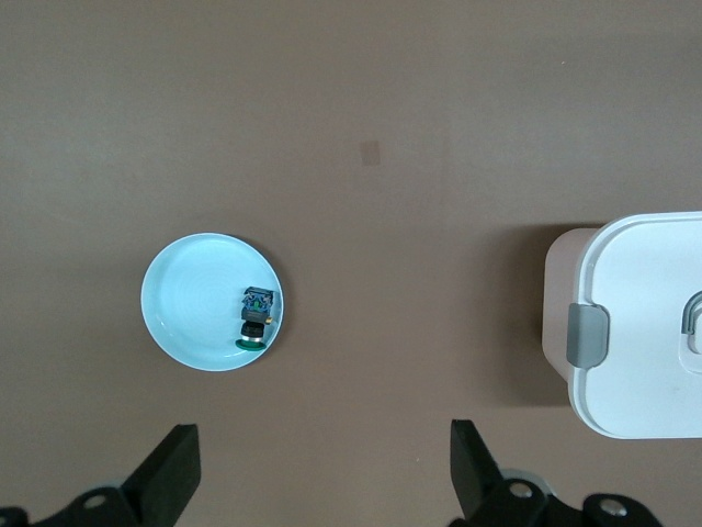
Comparing the light blue plate at pixel (x=192, y=302) with the grey clip, the longer one in reality is the light blue plate.
In the photo, the light blue plate at pixel (x=192, y=302) appears, relative to the grey clip, more to the left.
